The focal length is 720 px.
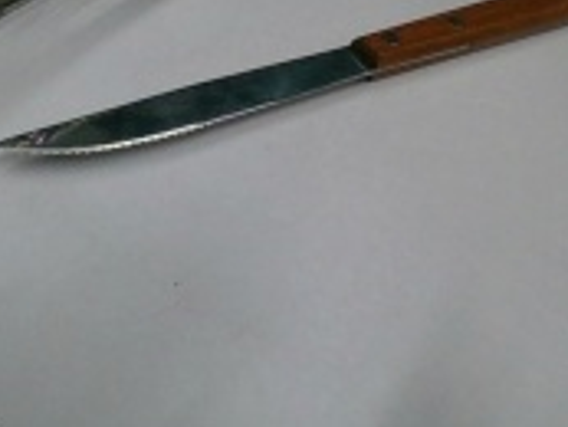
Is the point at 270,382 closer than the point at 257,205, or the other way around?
the point at 270,382

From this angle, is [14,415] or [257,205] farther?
[257,205]

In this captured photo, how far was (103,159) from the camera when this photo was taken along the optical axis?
7.04 inches

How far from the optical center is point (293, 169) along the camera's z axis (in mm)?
189

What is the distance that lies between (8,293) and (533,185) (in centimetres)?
14.1

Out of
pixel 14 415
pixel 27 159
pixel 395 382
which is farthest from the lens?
pixel 27 159

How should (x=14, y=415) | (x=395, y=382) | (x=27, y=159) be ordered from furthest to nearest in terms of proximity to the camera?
(x=27, y=159) > (x=395, y=382) > (x=14, y=415)

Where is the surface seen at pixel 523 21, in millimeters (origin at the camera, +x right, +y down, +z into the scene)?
(80, -64, 242)

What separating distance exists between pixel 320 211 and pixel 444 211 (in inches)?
1.34

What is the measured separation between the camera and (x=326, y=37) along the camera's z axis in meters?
0.23

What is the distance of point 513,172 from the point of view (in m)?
0.20

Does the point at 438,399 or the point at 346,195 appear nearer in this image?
the point at 438,399

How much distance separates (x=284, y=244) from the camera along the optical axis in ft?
0.56

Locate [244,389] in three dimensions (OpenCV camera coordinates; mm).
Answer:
(-8, 36, 144)

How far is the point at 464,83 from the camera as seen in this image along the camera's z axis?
0.23 metres

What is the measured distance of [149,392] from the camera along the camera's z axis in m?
0.14

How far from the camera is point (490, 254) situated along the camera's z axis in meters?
0.18

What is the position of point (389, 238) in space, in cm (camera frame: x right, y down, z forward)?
(2.6, 0.6, 17.9)

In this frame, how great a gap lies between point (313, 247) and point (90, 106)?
72 millimetres

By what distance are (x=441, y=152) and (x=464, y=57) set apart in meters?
0.05

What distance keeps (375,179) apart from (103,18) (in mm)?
97

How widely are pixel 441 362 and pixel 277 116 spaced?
83 mm

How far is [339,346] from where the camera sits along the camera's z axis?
15.5cm
